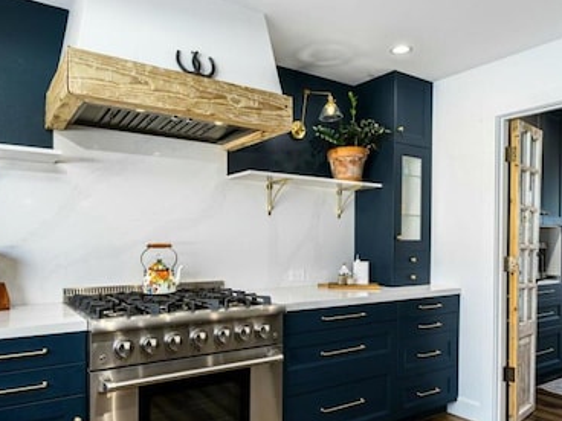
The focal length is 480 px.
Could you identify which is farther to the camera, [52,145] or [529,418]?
[529,418]

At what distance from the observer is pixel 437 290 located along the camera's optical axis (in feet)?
10.9

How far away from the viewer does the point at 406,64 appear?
345 centimetres

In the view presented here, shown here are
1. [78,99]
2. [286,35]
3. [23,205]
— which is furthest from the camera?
[286,35]

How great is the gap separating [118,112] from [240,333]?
126cm

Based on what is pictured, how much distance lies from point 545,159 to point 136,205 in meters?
3.92

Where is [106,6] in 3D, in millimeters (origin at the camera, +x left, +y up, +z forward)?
(782, 907, 2175)

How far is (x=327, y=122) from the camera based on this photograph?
3.72 metres

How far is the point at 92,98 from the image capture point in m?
2.01

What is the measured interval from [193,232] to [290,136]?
105cm

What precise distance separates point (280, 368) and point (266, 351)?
0.13 m

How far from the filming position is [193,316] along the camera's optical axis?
217 centimetres

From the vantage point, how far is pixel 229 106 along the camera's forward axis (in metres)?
2.37

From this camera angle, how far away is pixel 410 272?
361 cm

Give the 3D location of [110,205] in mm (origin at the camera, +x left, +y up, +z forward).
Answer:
(971, 27, 2713)

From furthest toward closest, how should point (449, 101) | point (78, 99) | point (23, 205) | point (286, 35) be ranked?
point (449, 101) > point (286, 35) > point (23, 205) > point (78, 99)

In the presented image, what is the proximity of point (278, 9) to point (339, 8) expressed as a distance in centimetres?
33

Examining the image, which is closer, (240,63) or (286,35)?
(240,63)

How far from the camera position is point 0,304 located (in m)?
2.27

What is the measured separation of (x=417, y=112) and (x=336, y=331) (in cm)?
188

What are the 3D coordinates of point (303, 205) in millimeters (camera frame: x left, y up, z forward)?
(-164, 35, 3558)

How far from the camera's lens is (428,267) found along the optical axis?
3719 millimetres

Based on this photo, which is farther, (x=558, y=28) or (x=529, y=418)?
(x=529, y=418)
